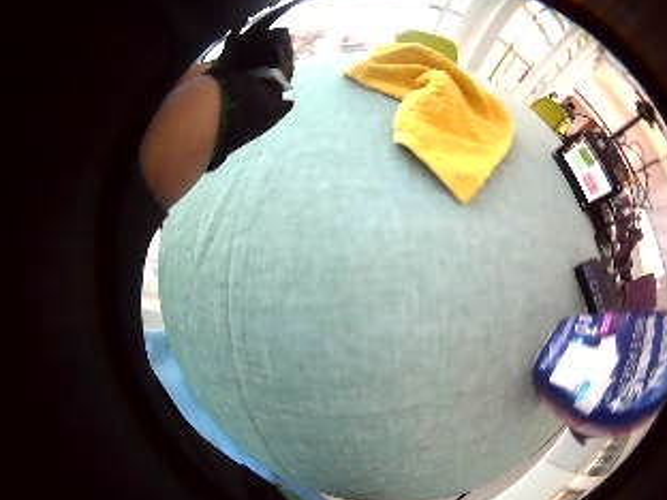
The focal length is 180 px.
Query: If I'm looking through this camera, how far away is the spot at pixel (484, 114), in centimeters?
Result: ~11 cm
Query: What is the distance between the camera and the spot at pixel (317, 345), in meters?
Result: ~0.10 m
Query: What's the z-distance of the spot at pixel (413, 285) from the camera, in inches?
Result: ~4 in
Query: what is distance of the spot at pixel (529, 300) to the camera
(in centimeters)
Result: ~7 cm
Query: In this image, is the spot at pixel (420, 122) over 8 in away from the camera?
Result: nope
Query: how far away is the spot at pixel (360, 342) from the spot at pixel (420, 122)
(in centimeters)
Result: ~18 cm
